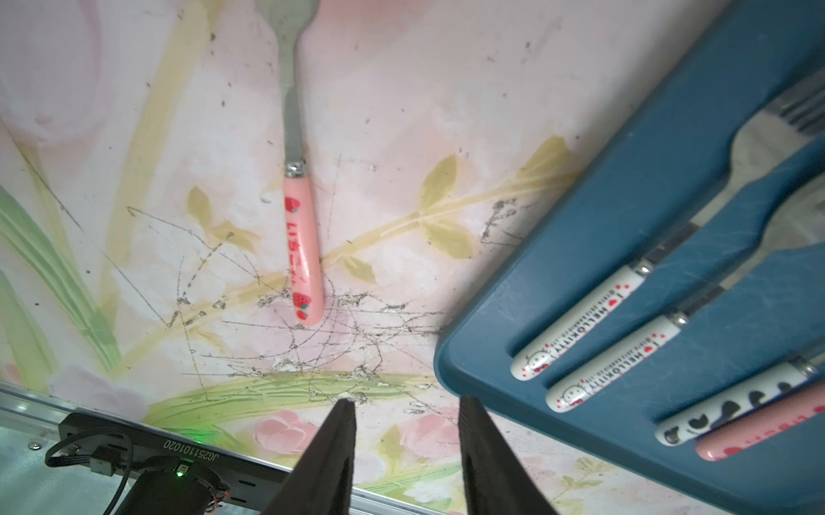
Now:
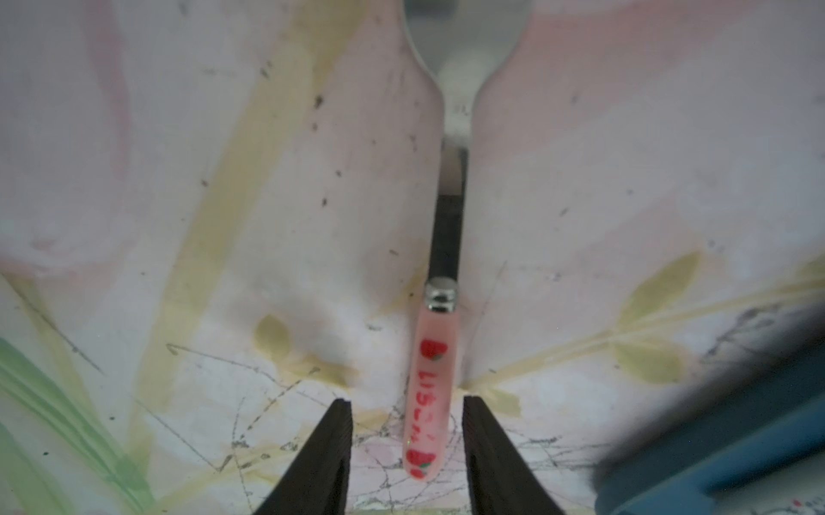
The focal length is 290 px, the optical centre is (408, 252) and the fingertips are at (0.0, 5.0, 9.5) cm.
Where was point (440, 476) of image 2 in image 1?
[331, 338]
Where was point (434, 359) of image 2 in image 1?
[293, 212]
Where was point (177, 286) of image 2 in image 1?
[133, 159]
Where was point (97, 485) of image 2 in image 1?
[76, 338]
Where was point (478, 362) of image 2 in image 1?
[338, 234]
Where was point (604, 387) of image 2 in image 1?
[426, 260]
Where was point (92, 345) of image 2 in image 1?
[74, 205]
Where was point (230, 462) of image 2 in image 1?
[176, 319]
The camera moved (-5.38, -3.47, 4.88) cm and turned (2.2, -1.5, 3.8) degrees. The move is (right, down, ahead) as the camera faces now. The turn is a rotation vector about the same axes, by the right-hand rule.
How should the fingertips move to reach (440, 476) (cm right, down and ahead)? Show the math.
Match in image 1: (331, 338)
Lens distortion: small
With the camera's turn undone = (331, 338) rotated by (-2.2, 1.5, -3.8) degrees = (344, 354)
Disparity in y = 354 - 476 = -122 px
Pixels from centre = 354 - 252 = 102 px
Depth = (focal length × move down - pixels from centre × move ahead) / disparity = (290 × (-3.47) - 102 × 4.88) / (-122) = (-1006.3 - 497.76) / (-122) = -1504.06 / (-122) = 12.3 cm
Right of the camera ≈ 1.4 cm
Down from the camera ≈ 8.9 cm
From the fingertips = (right, down, depth) - fingertips = (1.4, 8.9, 12.3) - (0.0, 5.0, 9.5) = (1.4, 3.9, 2.8) cm
Between the fingers? no
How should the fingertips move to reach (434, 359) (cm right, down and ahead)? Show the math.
Match in image 1: (293, 212)
Lens distortion: small
With the camera's turn undone = (293, 212) rotated by (-2.2, 1.5, -3.8) degrees = (300, 231)
Disparity in x = 300 - 434 = -134 px
Pixels from centre = 300 - 408 = -108 px
Depth = (focal length × move right - pixels from centre × move ahead) / disparity = (290 × (-5.38) - (-108) × 4.88) / (-134) = (-1560.2 - (-527.04)) / (-134) = -1033.16 / (-134) = 7.7 cm
Right of the camera = (x - centre x) × depth / focal length = (434 - 408) × 7.7 / 290 = 0.7 cm
Down from the camera = (y - centre y) × depth / focal length = (359 - 252) × 7.7 / 290 = 2.8 cm
From the fingertips = (right, down, depth) - fingertips = (0.7, 2.8, 7.7) - (0.0, 5.0, 9.5) = (0.7, -2.2, -1.8) cm
Between the fingers? no
